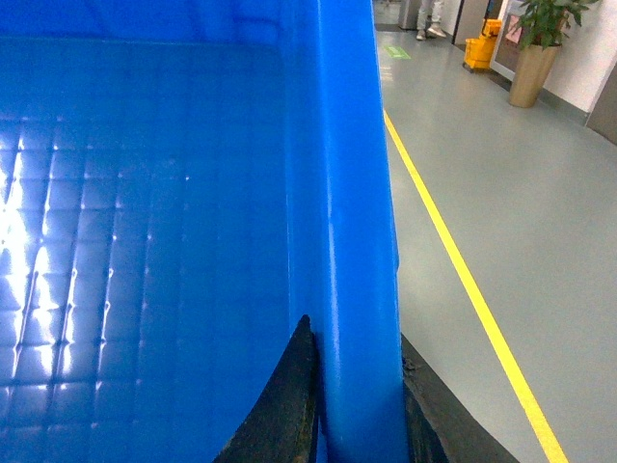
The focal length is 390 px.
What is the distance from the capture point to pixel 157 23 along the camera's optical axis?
25.1 cm

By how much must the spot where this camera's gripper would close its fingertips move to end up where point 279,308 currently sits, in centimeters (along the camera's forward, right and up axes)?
(12.8, -3.1, -1.8)

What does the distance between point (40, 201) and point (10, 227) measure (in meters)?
0.023

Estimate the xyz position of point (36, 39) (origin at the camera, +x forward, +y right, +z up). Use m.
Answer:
(0.258, -0.187, 0.134)

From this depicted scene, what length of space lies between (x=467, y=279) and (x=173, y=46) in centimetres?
165.5

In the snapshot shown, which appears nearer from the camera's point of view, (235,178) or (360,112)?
(360,112)

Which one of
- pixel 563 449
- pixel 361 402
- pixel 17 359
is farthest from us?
pixel 563 449

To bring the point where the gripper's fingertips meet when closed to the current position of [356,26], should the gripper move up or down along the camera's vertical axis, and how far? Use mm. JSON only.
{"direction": "up", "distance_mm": 77}

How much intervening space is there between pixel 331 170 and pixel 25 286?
22.8 cm

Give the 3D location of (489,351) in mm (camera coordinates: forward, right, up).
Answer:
(1423, 641, -415)

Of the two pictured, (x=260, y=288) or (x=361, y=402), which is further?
(x=260, y=288)

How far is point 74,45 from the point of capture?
0.855ft

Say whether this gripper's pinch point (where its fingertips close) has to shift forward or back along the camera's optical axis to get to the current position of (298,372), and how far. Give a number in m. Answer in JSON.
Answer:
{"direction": "back", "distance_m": 0.026}

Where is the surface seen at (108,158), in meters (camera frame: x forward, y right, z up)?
(0.251, -0.135, 0.053)

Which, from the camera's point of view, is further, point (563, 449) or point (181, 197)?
point (563, 449)

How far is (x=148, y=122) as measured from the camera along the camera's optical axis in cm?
25.8

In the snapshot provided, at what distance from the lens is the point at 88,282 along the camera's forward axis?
0.751 feet

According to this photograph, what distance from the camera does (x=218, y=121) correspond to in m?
0.260

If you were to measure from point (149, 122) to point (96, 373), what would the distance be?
0.160 metres

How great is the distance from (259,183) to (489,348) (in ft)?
4.710

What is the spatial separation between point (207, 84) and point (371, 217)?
225 mm

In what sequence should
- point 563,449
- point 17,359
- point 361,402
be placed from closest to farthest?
point 361,402 → point 17,359 → point 563,449

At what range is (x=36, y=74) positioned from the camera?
0.840ft

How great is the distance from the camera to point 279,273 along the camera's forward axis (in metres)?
0.235

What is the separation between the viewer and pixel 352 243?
0.265 ft

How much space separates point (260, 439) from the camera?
6.1cm

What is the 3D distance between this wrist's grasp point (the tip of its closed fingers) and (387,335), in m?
0.026
